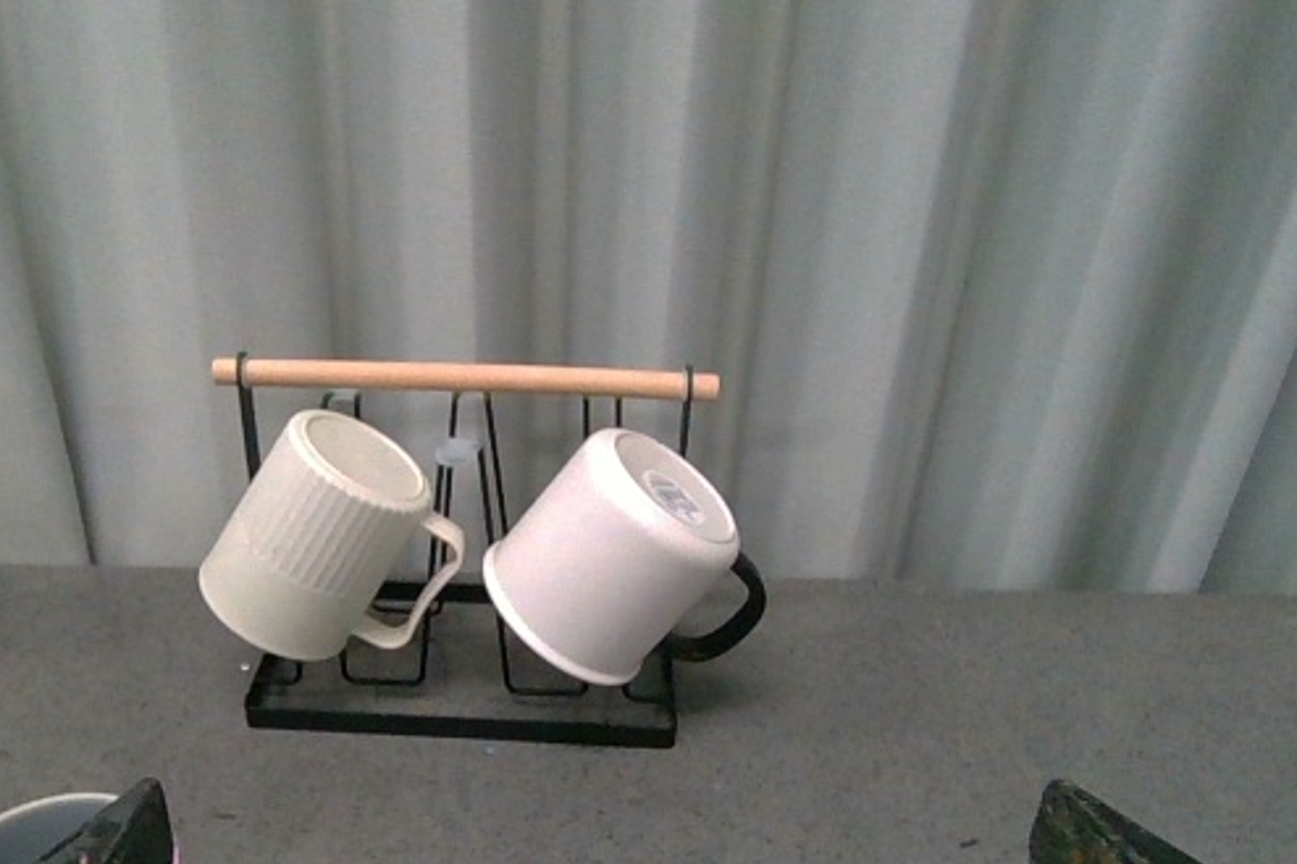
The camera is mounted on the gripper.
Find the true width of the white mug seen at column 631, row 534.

My estimate is 112 mm.

